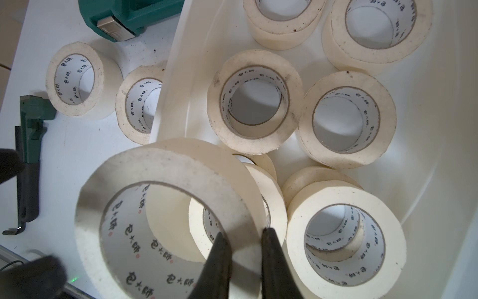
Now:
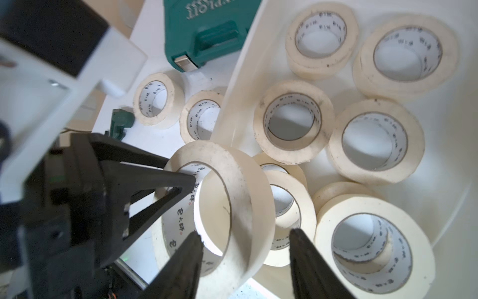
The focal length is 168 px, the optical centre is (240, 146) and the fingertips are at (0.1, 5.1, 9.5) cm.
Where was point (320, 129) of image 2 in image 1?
[288, 110]
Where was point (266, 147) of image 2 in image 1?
[225, 137]
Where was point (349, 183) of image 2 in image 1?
[320, 168]
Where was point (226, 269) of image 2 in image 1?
out of view
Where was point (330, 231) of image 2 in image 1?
[302, 228]
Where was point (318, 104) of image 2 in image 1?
[284, 79]
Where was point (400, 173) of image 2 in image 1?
[372, 154]
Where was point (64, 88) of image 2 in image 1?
out of view
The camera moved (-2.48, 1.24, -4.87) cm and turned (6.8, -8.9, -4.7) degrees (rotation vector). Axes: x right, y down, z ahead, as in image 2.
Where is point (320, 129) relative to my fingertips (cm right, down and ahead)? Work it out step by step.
Same point in image 1: (288, 110)
Lens distortion: small
Without the rotation = (288, 110) rotated by (-6.8, 8.9, 4.7) degrees = (319, 134)
Disparity in y = 134 - 129 = 5 px, too small to triangulate
Depth by eye ≈ 23.1 cm
Right of the camera ≈ 11.1 cm
Down from the camera ≈ -2.2 cm
Offset = (right, down, depth) - fingertips = (11.1, -2.2, 23.1) - (0.1, 5.1, 9.5) = (11.0, -7.3, 13.6) cm
Between the fingers? no
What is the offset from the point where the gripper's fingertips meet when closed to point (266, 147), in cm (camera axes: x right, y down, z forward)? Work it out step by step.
Same point in image 1: (225, 137)
Lens distortion: small
Without the rotation = (225, 137) rotated by (-6.8, 8.9, 4.7) degrees = (251, 157)
Disparity in x = 251 - 266 = -15 px
Pixels from centre = 251 - 240 = 11 px
Depth = (focal length × move right - pixels from centre × move ahead) / disparity = (168 × (-2.48) - 11 × (-4.87)) / (-15) = (-416.64 - (-53.57)) / (-15) = -363.07 / (-15) = 24.2 cm
Right of the camera = (x - centre x) × depth / focal length = (266 - 240) × 24.2 / 168 = 3.7 cm
Down from the camera = (y - centre y) × depth / focal length = (147 - 146) × 24.2 / 168 = 0.1 cm
Offset = (right, down, depth) - fingertips = (3.7, 0.1, 24.2) - (0.1, 5.1, 9.5) = (3.6, -5.0, 14.7) cm
Between the fingers? no
